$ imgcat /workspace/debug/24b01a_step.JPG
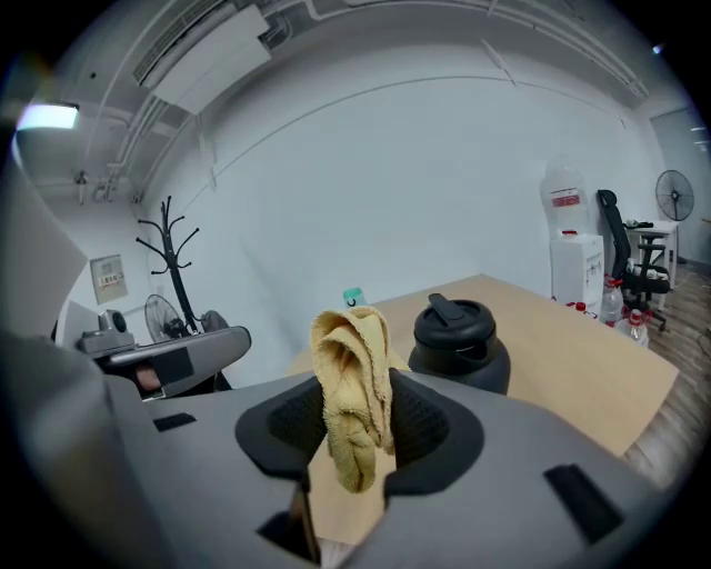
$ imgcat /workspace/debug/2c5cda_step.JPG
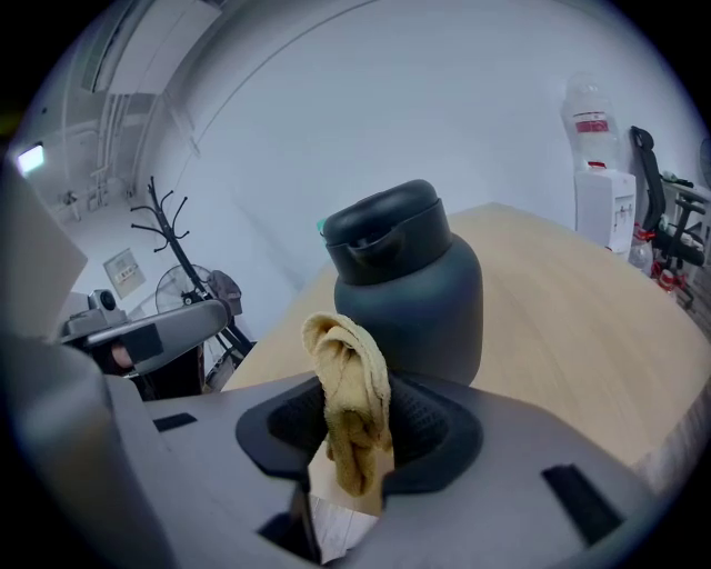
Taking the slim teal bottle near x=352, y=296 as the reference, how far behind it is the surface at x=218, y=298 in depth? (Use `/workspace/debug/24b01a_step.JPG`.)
34 inches
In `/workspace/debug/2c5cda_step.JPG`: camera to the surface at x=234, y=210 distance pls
44 inches
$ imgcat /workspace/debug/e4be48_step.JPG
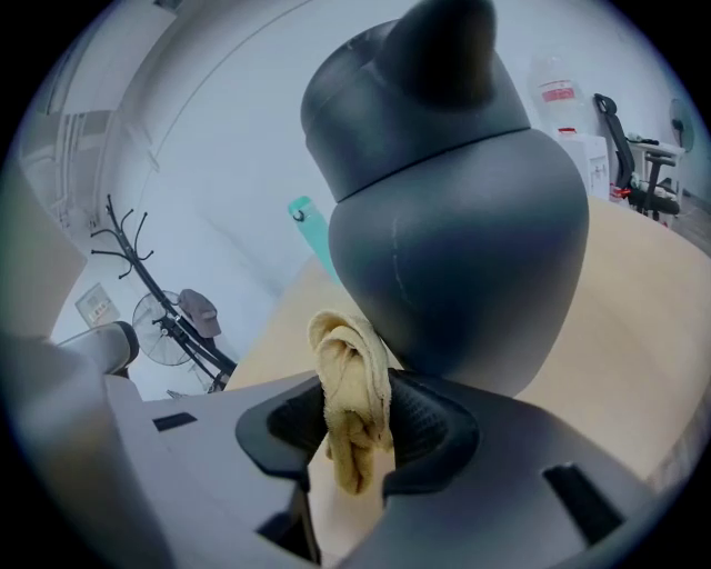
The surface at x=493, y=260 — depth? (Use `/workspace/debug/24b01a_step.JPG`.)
36 inches
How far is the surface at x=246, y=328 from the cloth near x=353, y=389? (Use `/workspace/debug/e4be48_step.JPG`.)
72 inches
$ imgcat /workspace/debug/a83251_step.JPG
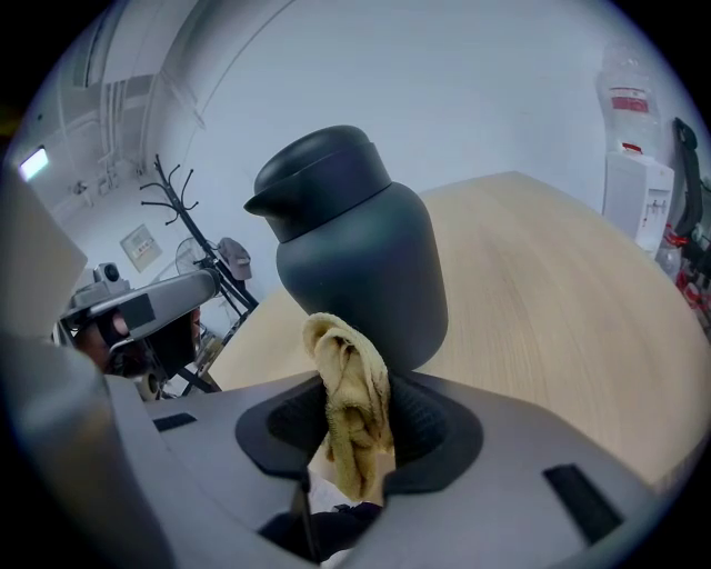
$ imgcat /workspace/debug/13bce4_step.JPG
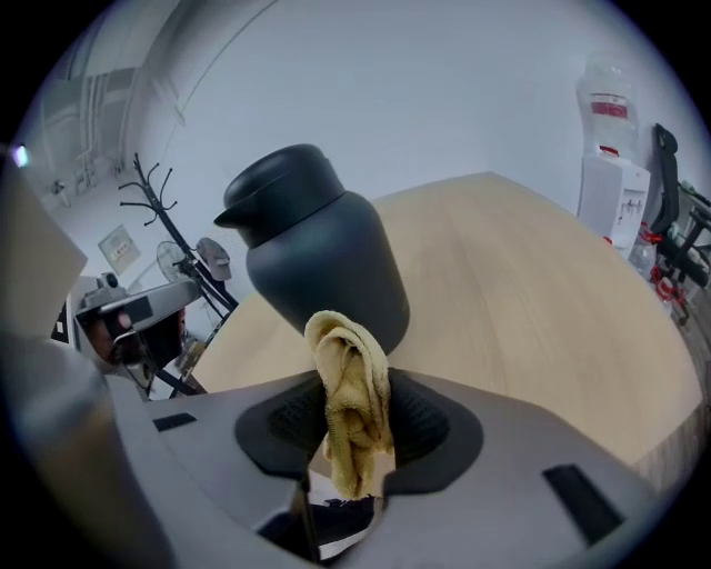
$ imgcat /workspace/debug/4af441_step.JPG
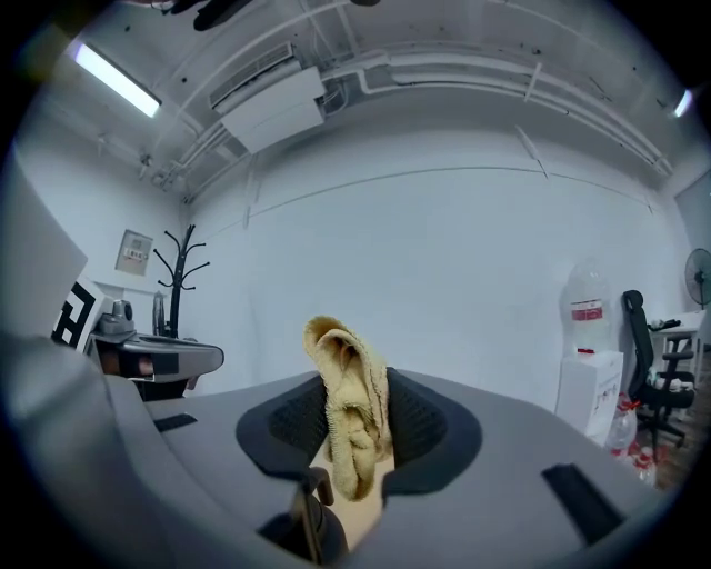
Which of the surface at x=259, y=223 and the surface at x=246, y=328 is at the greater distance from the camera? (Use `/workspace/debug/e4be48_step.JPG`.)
the surface at x=246, y=328
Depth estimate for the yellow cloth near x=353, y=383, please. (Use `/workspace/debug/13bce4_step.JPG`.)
4 inches
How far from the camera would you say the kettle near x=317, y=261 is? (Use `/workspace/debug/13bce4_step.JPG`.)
4 inches
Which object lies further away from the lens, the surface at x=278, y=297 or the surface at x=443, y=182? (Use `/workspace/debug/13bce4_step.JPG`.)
the surface at x=443, y=182
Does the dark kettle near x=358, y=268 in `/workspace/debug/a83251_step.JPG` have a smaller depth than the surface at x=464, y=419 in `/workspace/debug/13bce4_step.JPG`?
no
